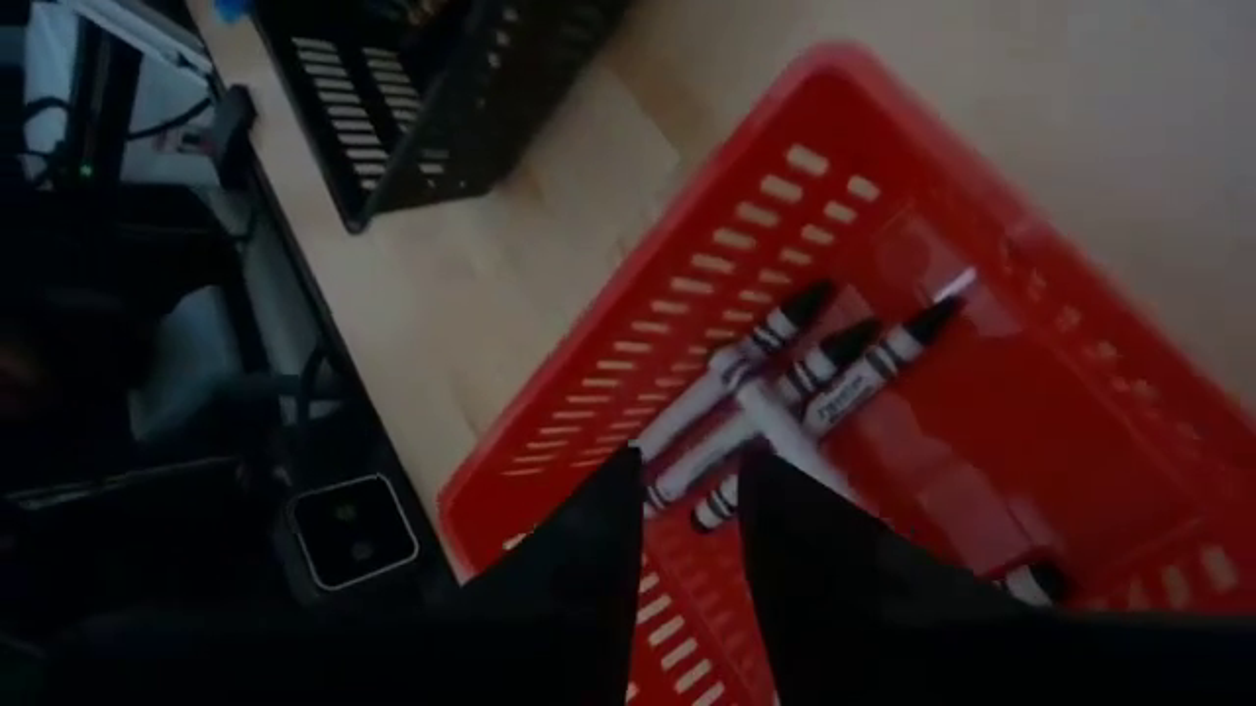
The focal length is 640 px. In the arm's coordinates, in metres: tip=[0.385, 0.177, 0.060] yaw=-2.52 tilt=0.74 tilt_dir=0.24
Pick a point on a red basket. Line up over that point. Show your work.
Red basket: at (1052, 444)
Going straight down, the gripper lands at: (834, 414)
Offset right in the picture ~ 0.044 m
Offset up in the picture ~ -0.002 m
Picture right, in the arm's axes = (cos(yaw), sin(yaw)) = (cos(-2.52), sin(-2.52)) = (-0.813, -0.582)
Picture up, in the arm's axes = (-sin(yaw), cos(yaw)) = (0.582, -0.813)
Move = offset right * picture right + offset up * picture up = 0.044 * (-0.813, -0.582) + (-0.002) * (0.582, -0.813) = (-0.037, -0.024) m
Target = tip + move = (0.385, 0.177) + (-0.037, -0.024) = (0.348, 0.153) m
Distance to move = sqrt((-0.037)**2 + (-0.024)**2) = 0.044 m
Lined up to begin with (within 0.02 m)? 0.044 >= 0.02, so no
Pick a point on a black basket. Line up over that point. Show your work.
Black basket: at (438, 146)
Going straight down, the gripper lands at: (834, 414)
Offset right in the picture ~ -0.106 m
Offset up in the picture ~ 0.070 m
Picture right, in the arm's axes = (cos(yaw), sin(yaw)) = (cos(-2.52), sin(-2.52)) = (-0.813, -0.582)
Picture up, in the arm's axes = (-sin(yaw), cos(yaw)) = (0.582, -0.813)
Move = offset right * picture right + offset up * picture up = -0.106 * (-0.813, -0.582) + 0.070 * (0.582, -0.813) = (0.127, 0.005) m
Target = tip + move = (0.385, 0.177) + (0.127, 0.005) = (0.512, 0.182) m
Distance to move = sqrt(0.127**2 + 0.005**2) = 0.127 m
Lined up to begin with (within 0.02 m)? 0.127 >= 0.02, so no
